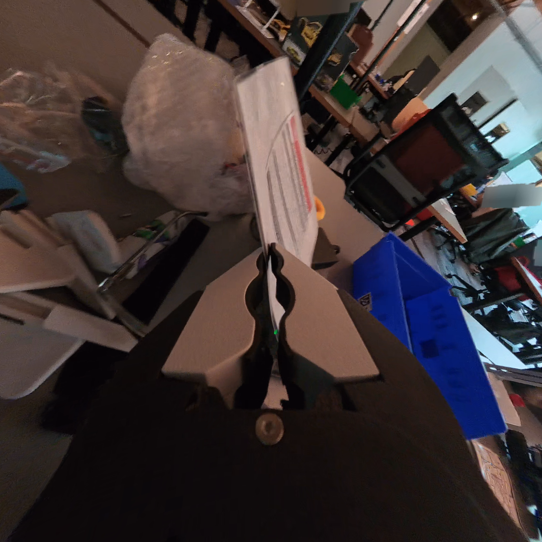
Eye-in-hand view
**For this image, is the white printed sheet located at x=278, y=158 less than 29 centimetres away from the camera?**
yep

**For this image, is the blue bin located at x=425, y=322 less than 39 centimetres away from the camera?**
nope

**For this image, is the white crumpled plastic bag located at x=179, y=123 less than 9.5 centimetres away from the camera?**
nope

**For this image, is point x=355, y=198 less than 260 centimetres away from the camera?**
yep

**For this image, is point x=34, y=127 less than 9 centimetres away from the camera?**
nope

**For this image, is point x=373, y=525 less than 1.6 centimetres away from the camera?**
nope

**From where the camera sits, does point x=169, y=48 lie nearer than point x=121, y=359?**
nope

